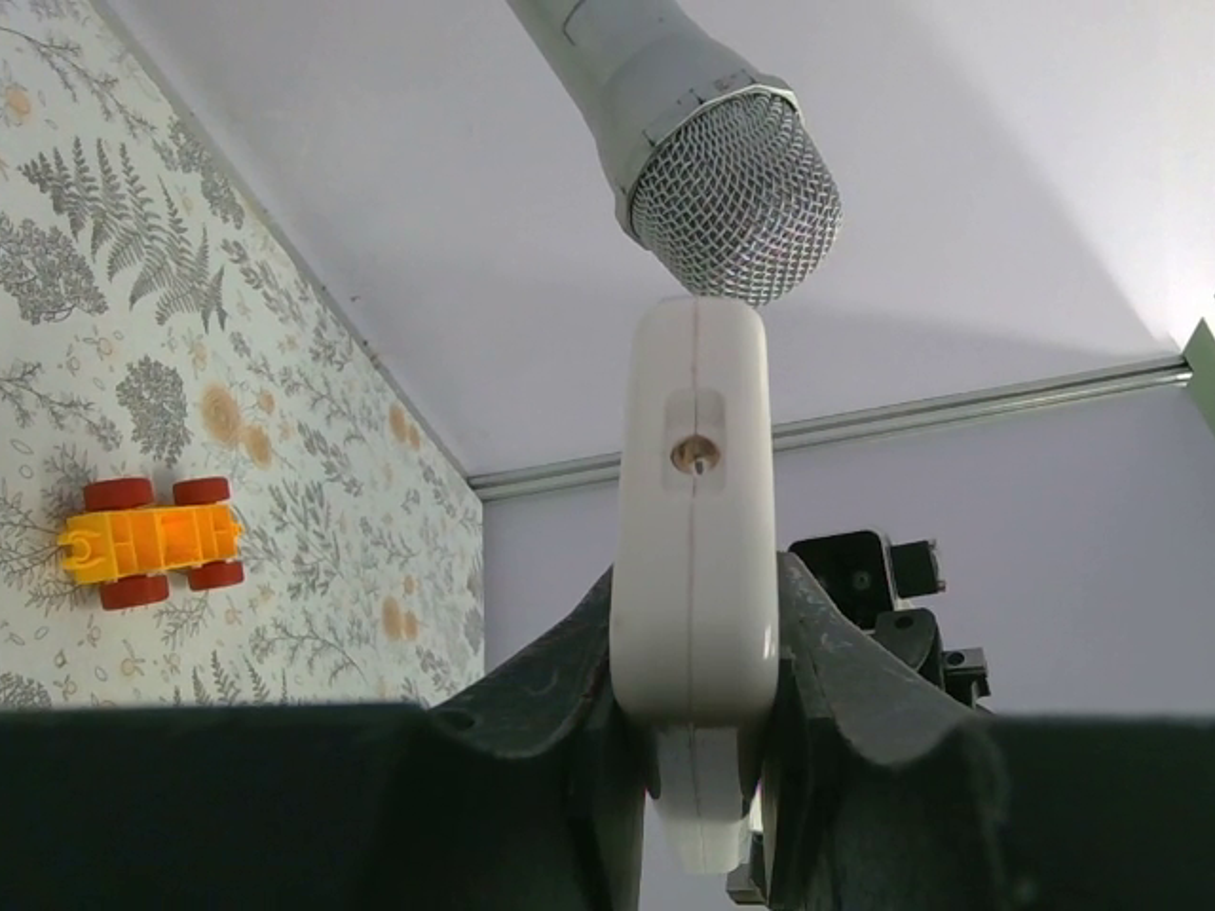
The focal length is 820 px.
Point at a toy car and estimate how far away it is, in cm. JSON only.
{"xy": [133, 539], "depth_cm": 39.2}
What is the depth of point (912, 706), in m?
0.079
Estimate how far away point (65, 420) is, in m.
0.393
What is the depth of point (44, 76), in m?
0.418
